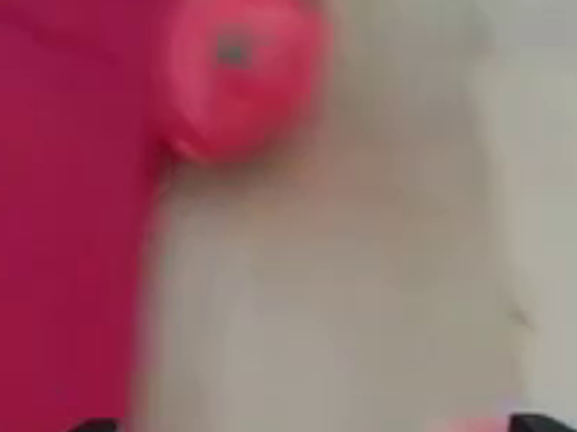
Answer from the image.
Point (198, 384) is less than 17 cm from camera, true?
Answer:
nope
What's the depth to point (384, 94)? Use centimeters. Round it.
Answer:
Depth: 30 cm.
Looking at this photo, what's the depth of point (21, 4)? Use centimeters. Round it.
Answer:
33 cm from the camera.
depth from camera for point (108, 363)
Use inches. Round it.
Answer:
9 in or so.
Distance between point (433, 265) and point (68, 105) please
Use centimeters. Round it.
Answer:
The distance is about 13 cm.
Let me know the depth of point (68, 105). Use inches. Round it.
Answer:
Depth: 12 in.
